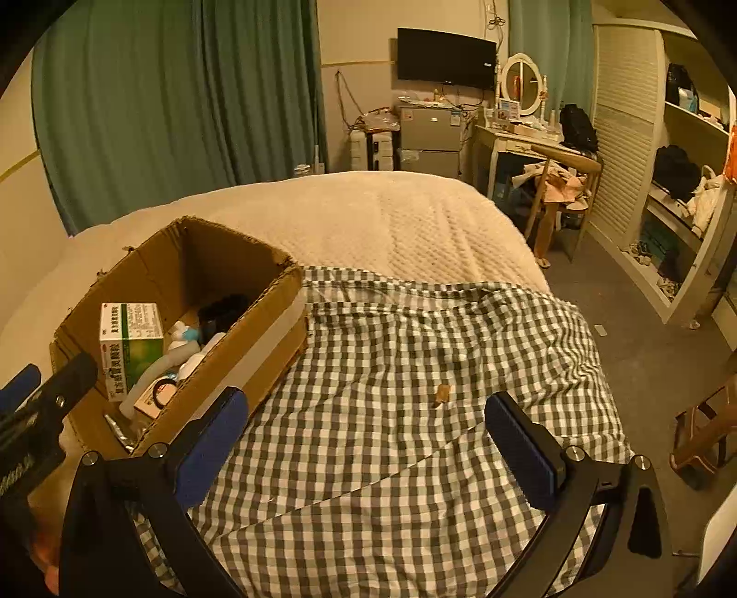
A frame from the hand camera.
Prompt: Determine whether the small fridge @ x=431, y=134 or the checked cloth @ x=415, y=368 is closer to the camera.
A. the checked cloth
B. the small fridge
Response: A

